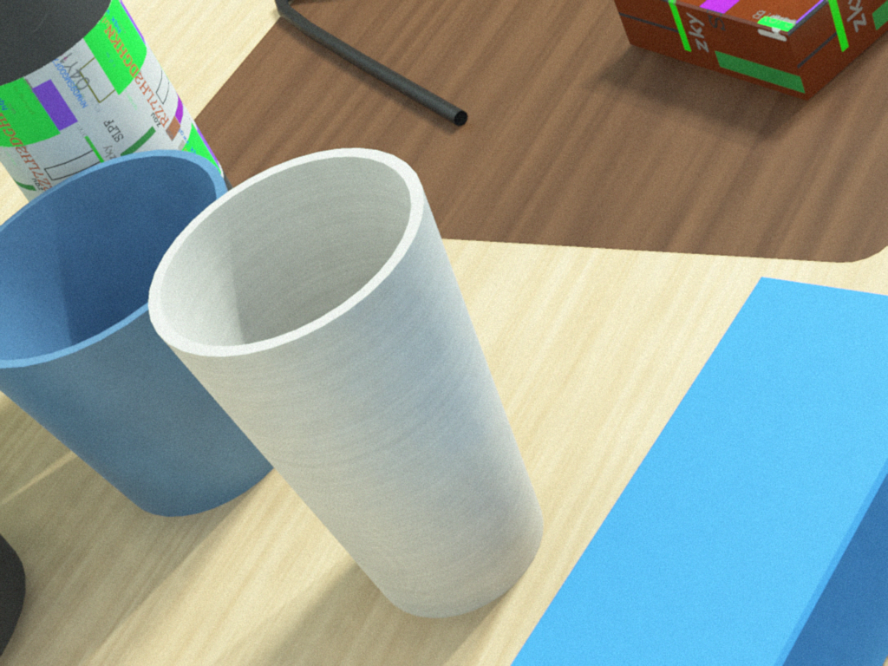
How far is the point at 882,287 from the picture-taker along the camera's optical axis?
1.463 feet

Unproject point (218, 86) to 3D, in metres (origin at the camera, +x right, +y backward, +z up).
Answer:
(-0.095, -0.680, 0.104)

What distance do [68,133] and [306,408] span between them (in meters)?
0.177

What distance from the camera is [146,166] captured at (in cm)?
48.9

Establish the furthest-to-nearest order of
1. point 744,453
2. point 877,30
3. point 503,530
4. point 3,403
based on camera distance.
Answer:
point 3,403
point 877,30
point 503,530
point 744,453

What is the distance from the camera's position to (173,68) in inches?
27.86

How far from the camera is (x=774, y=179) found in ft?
1.629

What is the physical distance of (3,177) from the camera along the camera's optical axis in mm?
694

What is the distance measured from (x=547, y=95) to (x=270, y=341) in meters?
0.260

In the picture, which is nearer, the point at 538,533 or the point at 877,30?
the point at 538,533

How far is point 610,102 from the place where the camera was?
1.837 ft

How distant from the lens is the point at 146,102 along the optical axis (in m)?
0.505

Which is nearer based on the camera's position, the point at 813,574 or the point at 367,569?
the point at 813,574

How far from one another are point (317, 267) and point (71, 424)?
95 mm

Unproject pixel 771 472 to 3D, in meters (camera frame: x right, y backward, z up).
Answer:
(0.072, -0.356, -0.031)

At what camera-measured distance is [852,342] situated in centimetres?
37.5

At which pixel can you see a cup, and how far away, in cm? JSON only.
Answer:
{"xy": [126, 369], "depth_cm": 43.5}

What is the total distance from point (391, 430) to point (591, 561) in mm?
54
